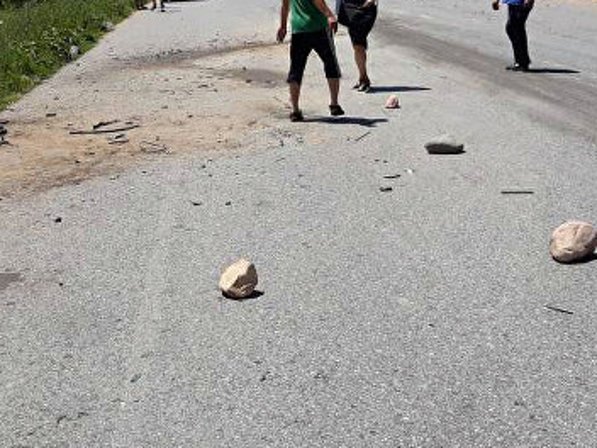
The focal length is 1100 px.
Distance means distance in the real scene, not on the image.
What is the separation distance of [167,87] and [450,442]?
41.7ft

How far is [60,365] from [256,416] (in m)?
1.19

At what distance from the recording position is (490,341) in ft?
16.8

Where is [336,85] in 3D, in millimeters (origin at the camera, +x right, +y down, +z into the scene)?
(411, -1503, 11929)

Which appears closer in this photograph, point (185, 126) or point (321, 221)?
point (321, 221)

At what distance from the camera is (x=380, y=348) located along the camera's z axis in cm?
510

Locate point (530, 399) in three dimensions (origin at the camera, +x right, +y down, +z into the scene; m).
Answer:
(0.91, 0.69, 4.43)

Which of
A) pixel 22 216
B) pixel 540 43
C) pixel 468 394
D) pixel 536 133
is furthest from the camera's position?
pixel 540 43

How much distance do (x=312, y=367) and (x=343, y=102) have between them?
833 cm

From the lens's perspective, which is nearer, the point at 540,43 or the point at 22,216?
the point at 22,216

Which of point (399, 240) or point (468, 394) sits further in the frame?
point (399, 240)

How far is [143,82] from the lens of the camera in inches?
676

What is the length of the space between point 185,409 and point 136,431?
263 mm

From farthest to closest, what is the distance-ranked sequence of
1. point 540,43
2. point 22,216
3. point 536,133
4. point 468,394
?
point 540,43, point 536,133, point 22,216, point 468,394

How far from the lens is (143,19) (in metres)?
34.5

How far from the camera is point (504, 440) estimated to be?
4.09 m

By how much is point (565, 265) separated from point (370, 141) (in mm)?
4403

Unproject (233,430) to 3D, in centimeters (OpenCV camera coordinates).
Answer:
(-26, 80, 428)

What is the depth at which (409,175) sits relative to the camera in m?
8.91

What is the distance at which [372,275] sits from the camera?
6282mm

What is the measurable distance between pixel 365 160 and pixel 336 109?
242 centimetres

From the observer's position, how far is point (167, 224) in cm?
783

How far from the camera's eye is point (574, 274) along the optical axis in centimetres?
610
